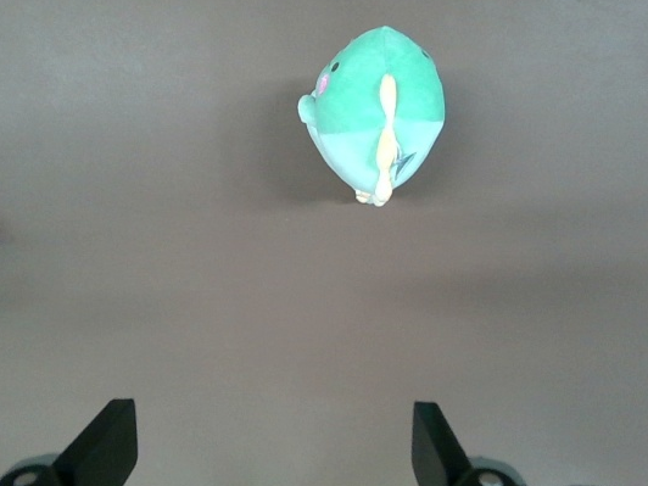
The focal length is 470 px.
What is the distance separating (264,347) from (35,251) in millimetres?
304

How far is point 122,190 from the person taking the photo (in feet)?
1.77

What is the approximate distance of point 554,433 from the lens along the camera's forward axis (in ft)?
2.05

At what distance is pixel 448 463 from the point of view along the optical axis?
11.5 cm

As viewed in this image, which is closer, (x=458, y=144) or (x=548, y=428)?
(x=458, y=144)

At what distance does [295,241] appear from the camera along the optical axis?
1.826ft

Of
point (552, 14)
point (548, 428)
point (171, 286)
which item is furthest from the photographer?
point (548, 428)

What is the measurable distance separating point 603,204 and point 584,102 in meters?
0.12

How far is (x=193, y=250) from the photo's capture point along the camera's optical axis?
0.56 m

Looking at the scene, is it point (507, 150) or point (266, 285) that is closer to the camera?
point (507, 150)

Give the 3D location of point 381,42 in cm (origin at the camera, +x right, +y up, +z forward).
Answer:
(4.3, 14.9, 34.8)

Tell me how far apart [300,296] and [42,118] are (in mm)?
359

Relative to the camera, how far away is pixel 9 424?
0.62 m

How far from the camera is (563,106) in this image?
516mm

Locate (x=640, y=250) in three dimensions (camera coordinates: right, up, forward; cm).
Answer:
(37.1, -0.9, 56.0)

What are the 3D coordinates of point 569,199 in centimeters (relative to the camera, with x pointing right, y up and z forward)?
(28.0, 5.0, 54.3)

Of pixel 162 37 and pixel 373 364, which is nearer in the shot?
pixel 162 37

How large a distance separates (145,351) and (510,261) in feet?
1.53

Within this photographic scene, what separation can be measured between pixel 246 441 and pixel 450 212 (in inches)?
15.78

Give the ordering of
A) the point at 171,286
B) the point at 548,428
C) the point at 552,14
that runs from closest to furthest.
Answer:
the point at 552,14, the point at 171,286, the point at 548,428

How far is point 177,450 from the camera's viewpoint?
63.5cm

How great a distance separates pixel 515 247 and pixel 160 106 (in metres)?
0.44

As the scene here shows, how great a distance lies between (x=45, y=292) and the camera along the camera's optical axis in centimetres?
57.4
